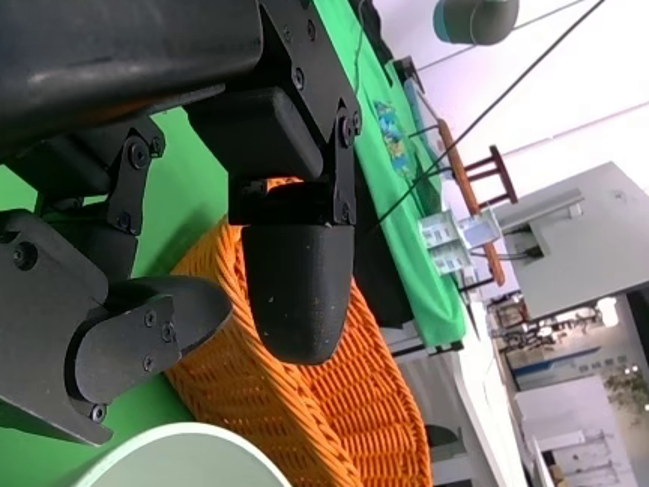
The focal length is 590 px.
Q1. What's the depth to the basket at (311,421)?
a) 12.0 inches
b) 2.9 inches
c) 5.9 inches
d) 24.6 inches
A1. a

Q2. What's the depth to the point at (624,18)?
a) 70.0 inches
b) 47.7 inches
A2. a

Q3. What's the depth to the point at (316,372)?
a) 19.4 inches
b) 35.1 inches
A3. a

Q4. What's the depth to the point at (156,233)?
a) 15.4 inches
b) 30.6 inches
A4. a

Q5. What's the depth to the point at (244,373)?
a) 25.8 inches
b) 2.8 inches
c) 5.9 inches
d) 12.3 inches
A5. d

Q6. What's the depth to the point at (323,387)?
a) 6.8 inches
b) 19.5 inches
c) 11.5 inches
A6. b

